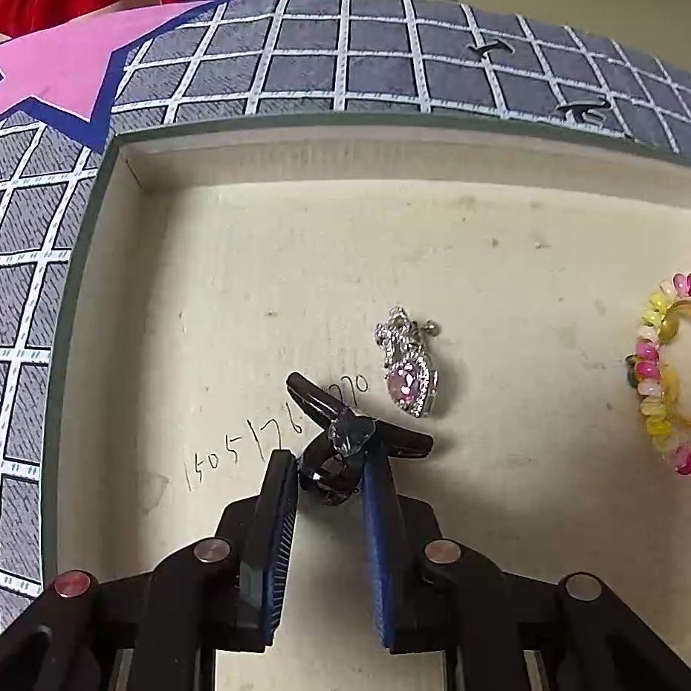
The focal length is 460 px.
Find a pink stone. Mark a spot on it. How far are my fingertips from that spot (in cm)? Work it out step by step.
Where the fingertips would meet: pixel (330, 466), depth: about 13.1 cm
Pink stone: pixel (408, 370), depth: about 13.3 cm
Ahead = object depth - fingertip depth = 13.3 - 13.1 = 0.2 cm
Right of the fingertips: about 2.3 cm
Down from the fingertips: about -2.8 cm
Distance = sqrt(ahead^2 + right^2 + down^2) = sqrt(0.2^2 + 2.3^2 + (-2.8)^2) = 3.6 cm
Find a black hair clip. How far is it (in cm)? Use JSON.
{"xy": [356, 428], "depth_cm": 12.1}
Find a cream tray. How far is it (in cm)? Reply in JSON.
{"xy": [475, 186], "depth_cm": 16.9}
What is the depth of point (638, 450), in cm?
13.3
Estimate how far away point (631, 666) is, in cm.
4.5
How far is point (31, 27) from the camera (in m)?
0.490
